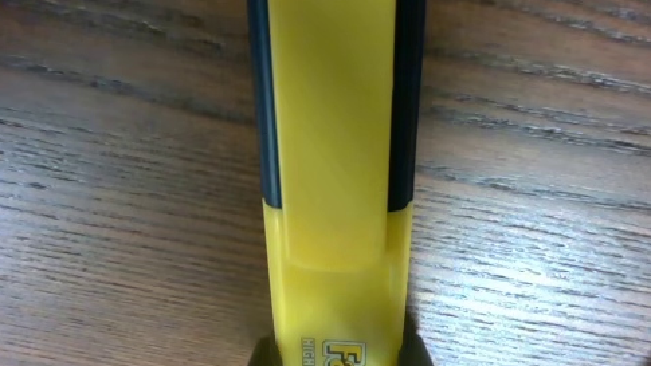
Give me the range from the camera to the yellow highlighter at pixel <334, 158>.
Answer:
6.3 cm
The surface at <176, 193>: more than 3.6 cm from the lens or not? Yes or no?
Answer:
Yes
How far back from the lens is the surface at <565, 287>?
Answer:
8.6 cm
Quick check: how far is the surface at <580, 291> from the yellow highlighter at pixel <334, 158>?
Answer:
6.2 cm
